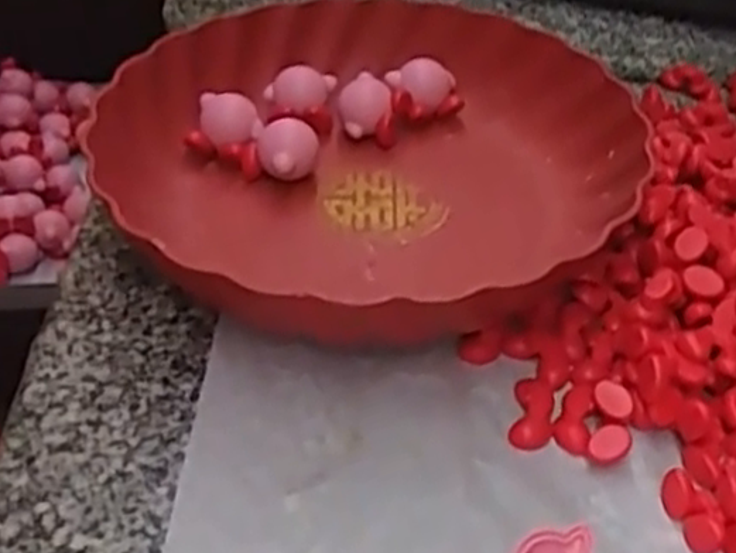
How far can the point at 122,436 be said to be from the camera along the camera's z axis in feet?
1.23

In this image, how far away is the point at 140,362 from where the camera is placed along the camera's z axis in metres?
0.40

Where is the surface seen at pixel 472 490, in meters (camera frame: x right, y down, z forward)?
(0.038, 0.077, 0.361)

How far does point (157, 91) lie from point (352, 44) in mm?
119

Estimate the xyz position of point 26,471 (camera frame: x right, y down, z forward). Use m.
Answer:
(-0.121, 0.069, 0.361)

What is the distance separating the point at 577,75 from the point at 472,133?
0.06 m

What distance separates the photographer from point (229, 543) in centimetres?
34.5

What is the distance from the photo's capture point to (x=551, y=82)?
19.60 inches

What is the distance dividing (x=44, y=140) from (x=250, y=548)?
0.58m

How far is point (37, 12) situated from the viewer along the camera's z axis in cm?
91.7

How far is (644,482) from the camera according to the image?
0.37m

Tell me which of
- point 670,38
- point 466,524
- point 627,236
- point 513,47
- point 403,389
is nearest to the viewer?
point 466,524

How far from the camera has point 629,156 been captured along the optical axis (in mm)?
443

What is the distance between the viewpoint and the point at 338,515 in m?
0.35

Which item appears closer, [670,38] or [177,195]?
[177,195]

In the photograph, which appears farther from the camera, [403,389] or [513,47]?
[513,47]

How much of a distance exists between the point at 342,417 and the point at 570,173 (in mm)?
175

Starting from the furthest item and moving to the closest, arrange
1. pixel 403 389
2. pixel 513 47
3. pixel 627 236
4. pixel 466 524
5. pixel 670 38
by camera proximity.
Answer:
1. pixel 670 38
2. pixel 513 47
3. pixel 627 236
4. pixel 403 389
5. pixel 466 524

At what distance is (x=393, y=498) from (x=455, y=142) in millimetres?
221

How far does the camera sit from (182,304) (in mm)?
418

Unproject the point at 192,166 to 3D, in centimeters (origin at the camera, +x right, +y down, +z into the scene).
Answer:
(-8.5, -5.4, 47.9)

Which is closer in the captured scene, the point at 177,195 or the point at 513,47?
the point at 177,195

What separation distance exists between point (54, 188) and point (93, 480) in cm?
48.4
